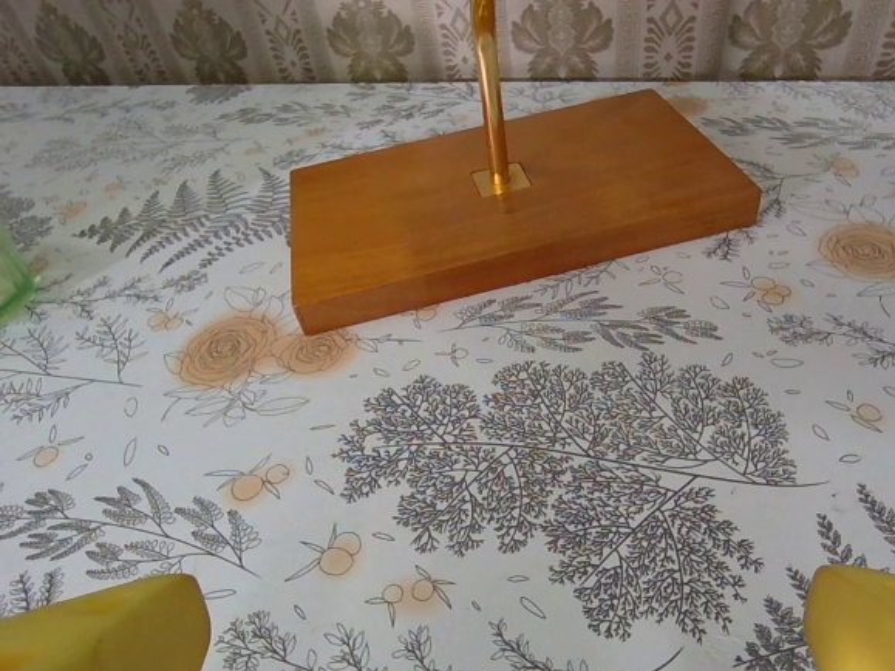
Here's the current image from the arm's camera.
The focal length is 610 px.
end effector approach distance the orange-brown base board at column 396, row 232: 20.9 cm
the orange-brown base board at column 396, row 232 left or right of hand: left
